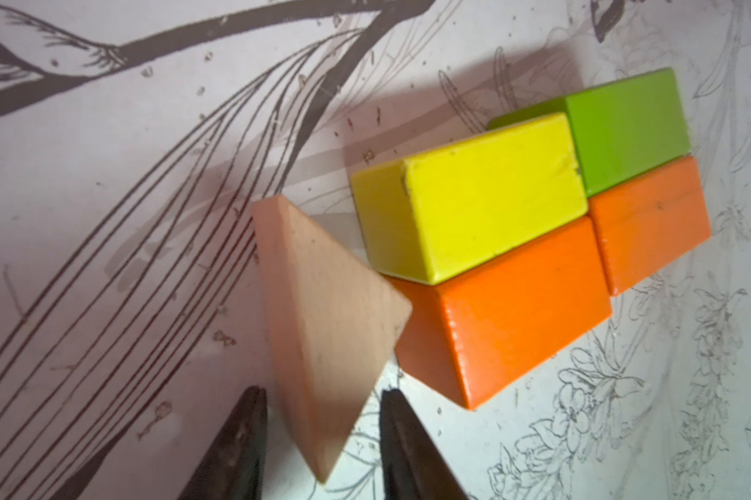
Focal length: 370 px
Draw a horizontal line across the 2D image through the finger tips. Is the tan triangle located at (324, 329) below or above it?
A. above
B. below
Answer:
A. above
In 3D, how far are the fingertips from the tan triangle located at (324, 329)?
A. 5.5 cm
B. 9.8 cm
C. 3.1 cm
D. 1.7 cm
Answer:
C. 3.1 cm
